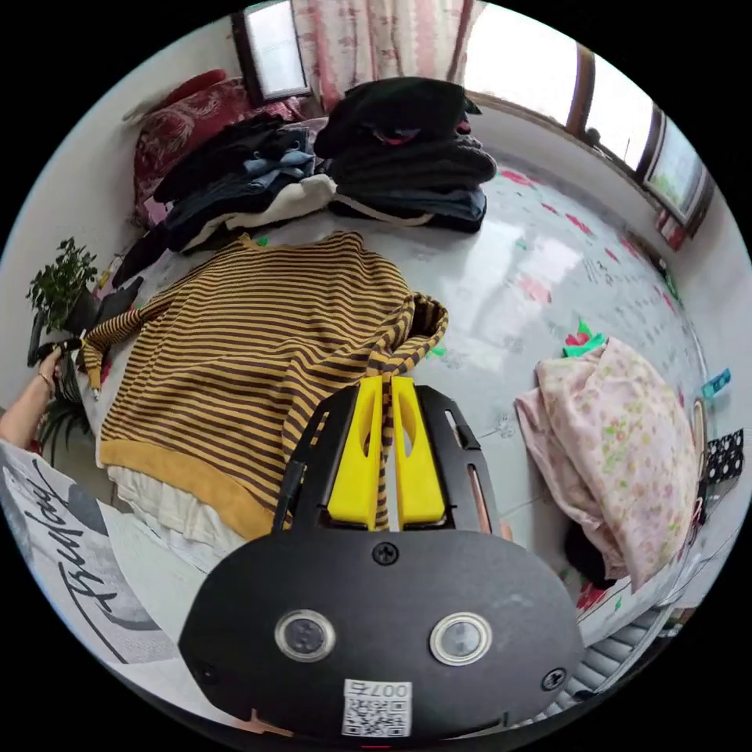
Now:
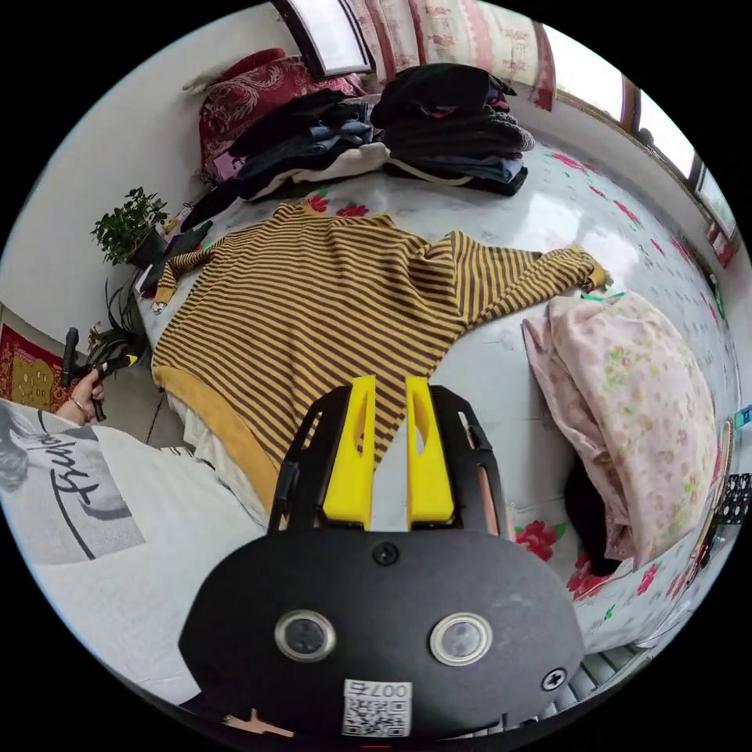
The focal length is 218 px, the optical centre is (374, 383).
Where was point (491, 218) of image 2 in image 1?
[461, 266]
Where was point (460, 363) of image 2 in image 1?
hidden
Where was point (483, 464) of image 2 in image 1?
on the gripper
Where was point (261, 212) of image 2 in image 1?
[195, 264]
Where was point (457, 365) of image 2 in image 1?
hidden
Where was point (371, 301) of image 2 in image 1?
hidden
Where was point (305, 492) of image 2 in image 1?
on the gripper
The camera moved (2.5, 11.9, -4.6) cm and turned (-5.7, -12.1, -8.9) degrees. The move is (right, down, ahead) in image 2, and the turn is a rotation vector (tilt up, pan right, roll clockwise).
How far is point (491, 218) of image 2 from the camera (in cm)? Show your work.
Same point in image 1: (461, 266)
Lens distortion: too large to triangulate
Depth ≈ 33.5 cm
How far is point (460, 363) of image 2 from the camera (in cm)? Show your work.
Same point in image 1: hidden, so can't triangulate
Depth ≈ 26.7 cm
